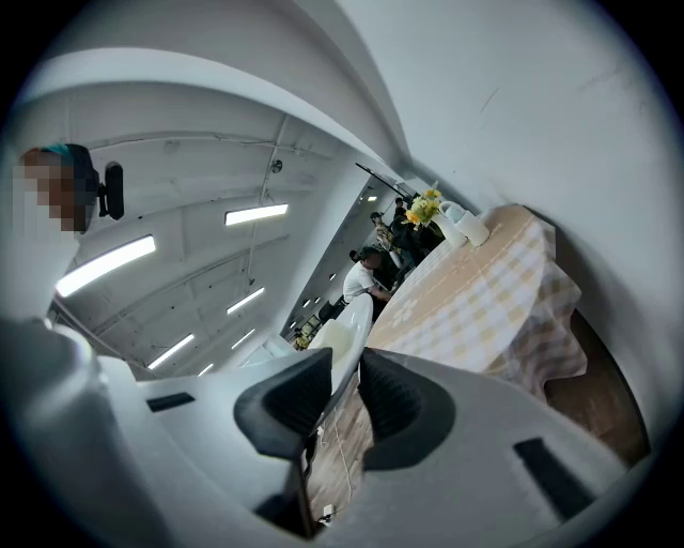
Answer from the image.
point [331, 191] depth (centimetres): 334.3
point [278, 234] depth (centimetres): 387.2
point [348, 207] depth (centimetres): 337.2
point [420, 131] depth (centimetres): 50.5
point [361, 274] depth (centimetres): 201.2
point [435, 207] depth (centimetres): 63.8
